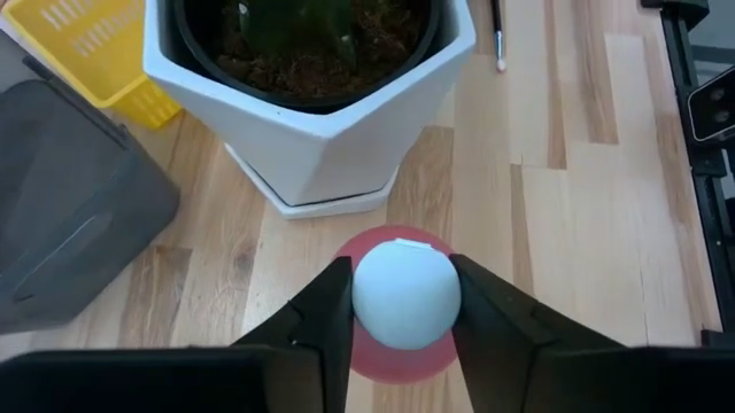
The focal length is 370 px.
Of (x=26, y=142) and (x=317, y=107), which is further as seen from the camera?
(x=26, y=142)

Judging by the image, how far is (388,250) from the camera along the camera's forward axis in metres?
0.098

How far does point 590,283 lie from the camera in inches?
10.09

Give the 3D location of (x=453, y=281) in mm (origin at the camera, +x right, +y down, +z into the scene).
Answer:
(21, 18, 93)

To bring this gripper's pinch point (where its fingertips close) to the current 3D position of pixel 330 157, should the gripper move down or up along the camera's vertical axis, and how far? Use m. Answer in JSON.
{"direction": "up", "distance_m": 0.040}

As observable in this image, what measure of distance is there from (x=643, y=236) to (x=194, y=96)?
30.1 cm

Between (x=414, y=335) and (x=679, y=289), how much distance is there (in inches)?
10.46

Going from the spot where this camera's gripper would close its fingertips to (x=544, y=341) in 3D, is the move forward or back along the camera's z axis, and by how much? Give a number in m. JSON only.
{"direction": "back", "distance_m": 0.050}

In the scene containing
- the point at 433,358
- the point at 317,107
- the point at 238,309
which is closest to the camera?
the point at 433,358

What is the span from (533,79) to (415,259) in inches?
10.80

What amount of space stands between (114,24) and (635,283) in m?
0.440

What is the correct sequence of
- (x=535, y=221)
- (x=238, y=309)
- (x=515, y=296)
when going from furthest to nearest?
(x=535, y=221)
(x=238, y=309)
(x=515, y=296)

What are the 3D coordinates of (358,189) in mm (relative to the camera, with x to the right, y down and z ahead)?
(-7, -12, 229)

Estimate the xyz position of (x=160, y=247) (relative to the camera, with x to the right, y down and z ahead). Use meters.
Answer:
(-0.145, 0.026, 0.256)

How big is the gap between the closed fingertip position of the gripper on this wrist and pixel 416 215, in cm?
16.1

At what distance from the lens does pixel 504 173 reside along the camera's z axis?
0.280 metres

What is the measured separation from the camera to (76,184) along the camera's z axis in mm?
267

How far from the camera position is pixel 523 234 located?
26.6 cm

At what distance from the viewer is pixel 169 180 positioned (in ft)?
0.823

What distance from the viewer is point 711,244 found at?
0.876 ft

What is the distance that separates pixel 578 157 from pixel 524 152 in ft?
0.139

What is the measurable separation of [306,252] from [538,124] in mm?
206

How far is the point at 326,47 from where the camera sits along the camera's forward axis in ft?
0.510

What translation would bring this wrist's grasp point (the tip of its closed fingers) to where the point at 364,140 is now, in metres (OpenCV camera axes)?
(-0.012, -0.048, 0.043)

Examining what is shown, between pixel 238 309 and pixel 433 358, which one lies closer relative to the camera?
pixel 433 358

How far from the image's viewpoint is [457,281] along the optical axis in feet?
0.304

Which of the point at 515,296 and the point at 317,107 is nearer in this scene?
the point at 515,296
